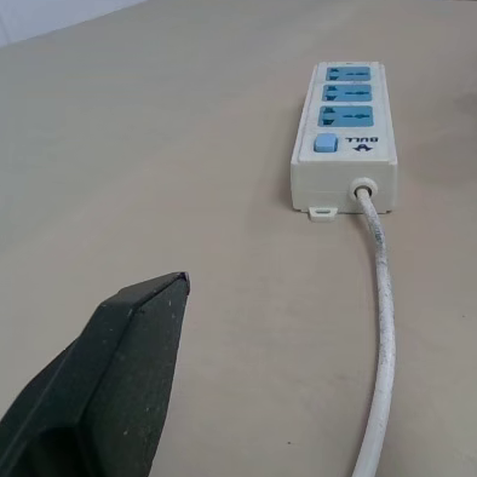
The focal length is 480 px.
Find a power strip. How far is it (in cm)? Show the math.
Pixel: (344, 153)
Edges: (296, 141), (394, 141)
Span in pixels = 394 − 296 = 98 px
Real span ≈ 5.3 cm
Distance = focal length × real span / span in pixels = 480 × 5.3 / 98 = 26.0 cm
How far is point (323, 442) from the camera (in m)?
0.161
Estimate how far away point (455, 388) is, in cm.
17.5
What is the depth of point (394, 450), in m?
0.158
